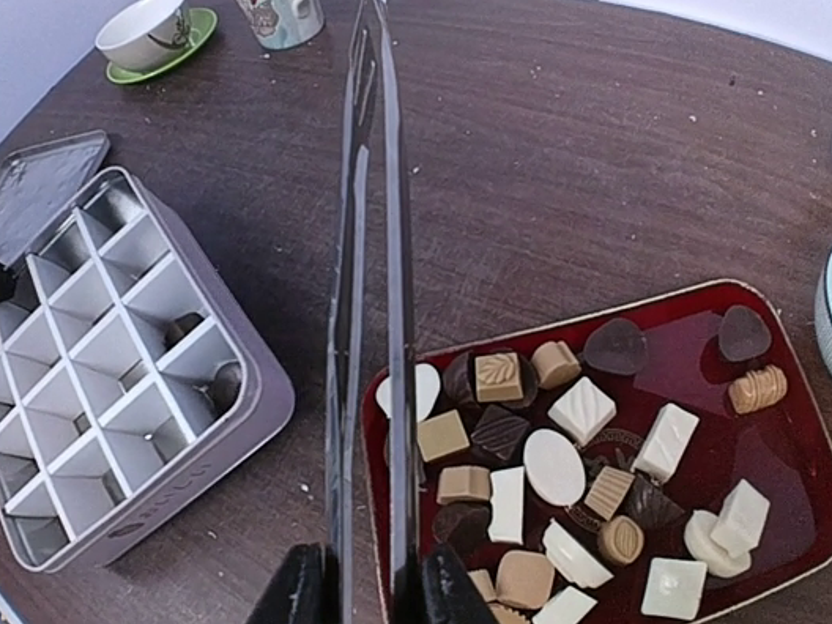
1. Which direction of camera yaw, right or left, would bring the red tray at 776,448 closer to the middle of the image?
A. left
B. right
B.
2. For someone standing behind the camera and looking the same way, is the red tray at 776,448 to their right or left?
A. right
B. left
A.
